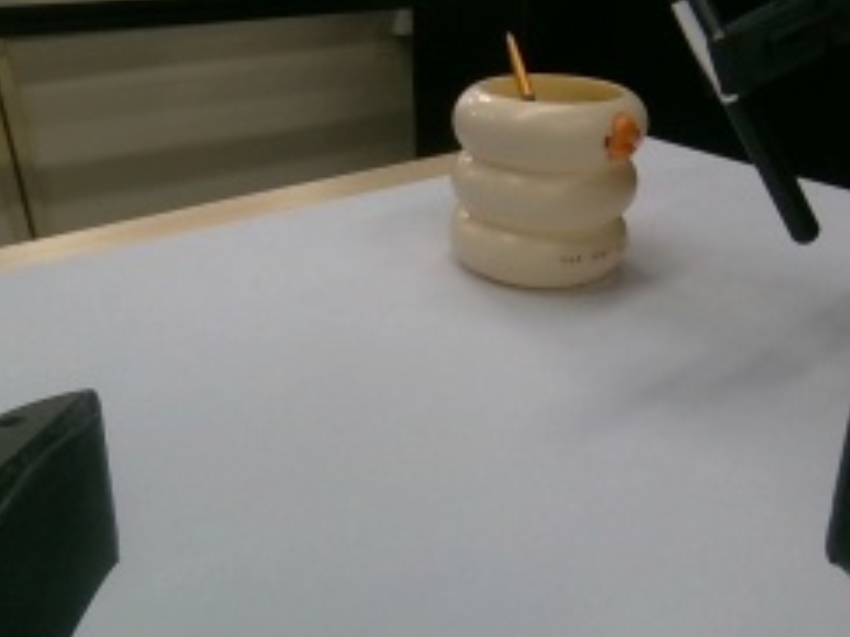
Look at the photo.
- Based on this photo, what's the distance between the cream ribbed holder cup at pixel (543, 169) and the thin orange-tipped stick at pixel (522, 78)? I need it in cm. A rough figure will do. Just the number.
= 8
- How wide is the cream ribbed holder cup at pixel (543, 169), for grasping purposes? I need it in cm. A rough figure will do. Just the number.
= 10
